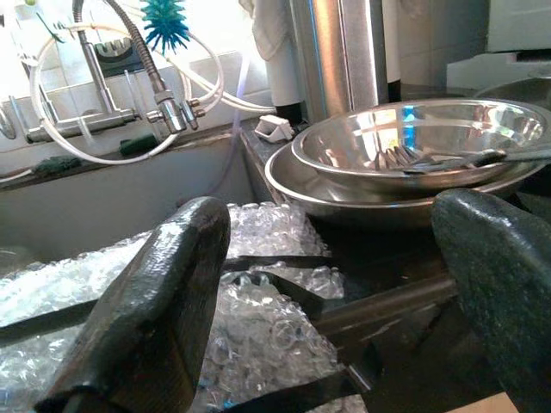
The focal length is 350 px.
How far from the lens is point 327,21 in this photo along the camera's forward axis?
0.387m

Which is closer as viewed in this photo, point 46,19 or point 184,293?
point 184,293

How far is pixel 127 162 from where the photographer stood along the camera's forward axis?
56.6 centimetres

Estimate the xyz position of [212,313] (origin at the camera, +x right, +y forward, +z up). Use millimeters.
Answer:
(-14, 79, -26)

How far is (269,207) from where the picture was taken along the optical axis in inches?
8.04

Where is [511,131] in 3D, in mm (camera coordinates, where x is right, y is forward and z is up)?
(138, 197, 39)

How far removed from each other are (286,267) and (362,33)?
32.9 cm

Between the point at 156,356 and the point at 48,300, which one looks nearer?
the point at 156,356

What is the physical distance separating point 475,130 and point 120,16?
1.403 feet

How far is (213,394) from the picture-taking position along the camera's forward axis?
0.443 feet

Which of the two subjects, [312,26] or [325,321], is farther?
[312,26]

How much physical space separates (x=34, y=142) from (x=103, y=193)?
13.5 centimetres

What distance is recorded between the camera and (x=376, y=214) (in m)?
0.173

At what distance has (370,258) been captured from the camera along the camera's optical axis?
17.6 centimetres

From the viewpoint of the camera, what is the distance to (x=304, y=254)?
0.179 m

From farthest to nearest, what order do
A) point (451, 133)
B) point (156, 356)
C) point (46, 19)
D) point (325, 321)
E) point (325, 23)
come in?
point (46, 19) > point (325, 23) > point (451, 133) > point (325, 321) > point (156, 356)

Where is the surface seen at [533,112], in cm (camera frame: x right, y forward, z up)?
(14.8, 19.5, 5.0)

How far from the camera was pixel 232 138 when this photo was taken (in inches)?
23.19

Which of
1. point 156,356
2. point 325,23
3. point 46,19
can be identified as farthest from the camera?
point 46,19

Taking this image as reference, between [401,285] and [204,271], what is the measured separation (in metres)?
0.117

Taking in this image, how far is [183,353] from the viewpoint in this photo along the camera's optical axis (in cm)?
6.1

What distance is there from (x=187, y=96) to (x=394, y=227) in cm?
51.0

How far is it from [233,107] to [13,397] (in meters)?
0.531
